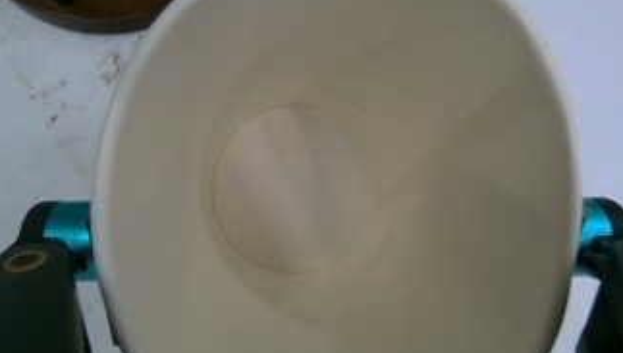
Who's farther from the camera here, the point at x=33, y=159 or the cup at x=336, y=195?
the point at x=33, y=159
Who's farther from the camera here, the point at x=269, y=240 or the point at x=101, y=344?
the point at x=101, y=344
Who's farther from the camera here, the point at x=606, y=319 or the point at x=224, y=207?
the point at x=224, y=207
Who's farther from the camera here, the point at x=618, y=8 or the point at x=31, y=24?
the point at x=618, y=8
